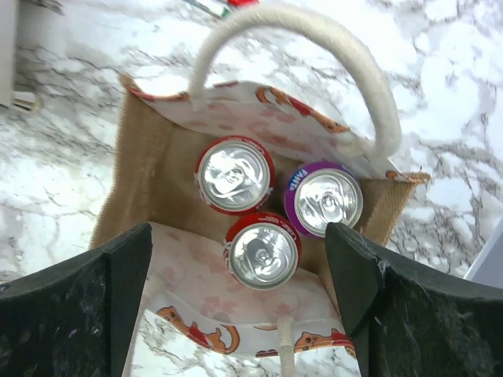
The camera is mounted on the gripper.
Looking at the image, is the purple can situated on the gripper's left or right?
With respect to the fingers, the purple can is located on the right.
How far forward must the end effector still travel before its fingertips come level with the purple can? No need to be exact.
Only counting the approach direction, the purple can is forward of the fingertip plane by 7 centimetres.
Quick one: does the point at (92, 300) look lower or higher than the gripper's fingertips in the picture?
The point at (92, 300) is lower in the picture.
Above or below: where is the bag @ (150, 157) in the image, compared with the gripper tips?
In the image, the bag @ (150, 157) is above the gripper tips.
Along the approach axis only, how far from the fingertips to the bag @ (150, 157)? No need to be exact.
The axial distance from the jaws to the bag is 12 centimetres.
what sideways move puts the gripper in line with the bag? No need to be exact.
Lining my fingers up with the bag takes a sideways move of 9 centimetres left.
